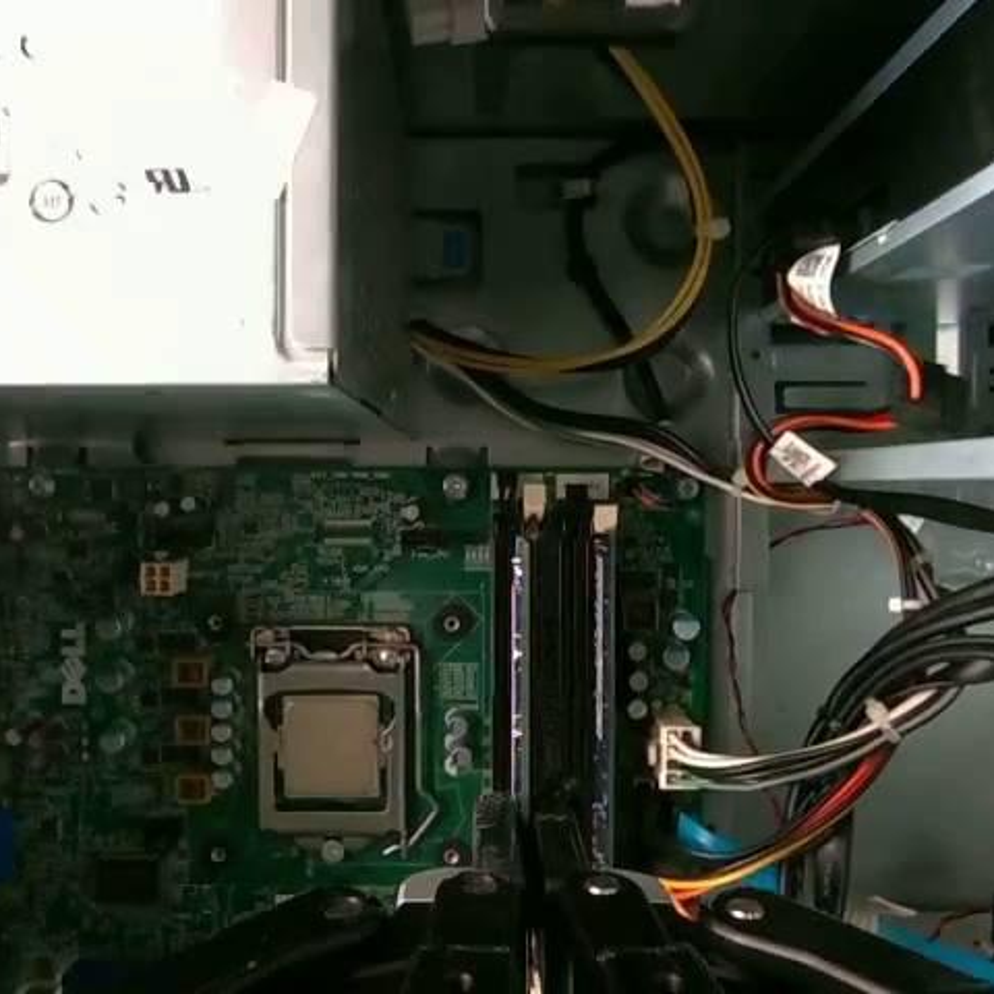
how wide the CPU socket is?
about 4.7 cm
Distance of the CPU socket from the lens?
about 25.5 cm
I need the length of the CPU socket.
about 6.6 cm
